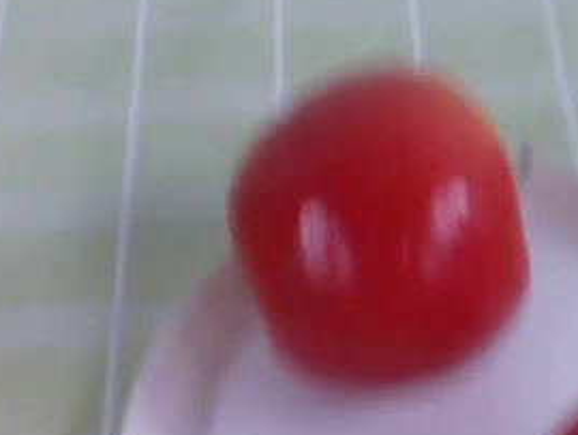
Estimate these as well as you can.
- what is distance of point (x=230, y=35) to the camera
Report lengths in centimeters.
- 45.0 centimeters
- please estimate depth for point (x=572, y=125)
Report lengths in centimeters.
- 41.7 centimeters
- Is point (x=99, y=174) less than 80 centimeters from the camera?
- yes
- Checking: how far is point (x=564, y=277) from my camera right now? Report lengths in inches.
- 15.0 inches
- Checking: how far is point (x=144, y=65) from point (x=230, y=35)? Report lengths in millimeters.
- 31 millimeters
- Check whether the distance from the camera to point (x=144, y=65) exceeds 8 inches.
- yes
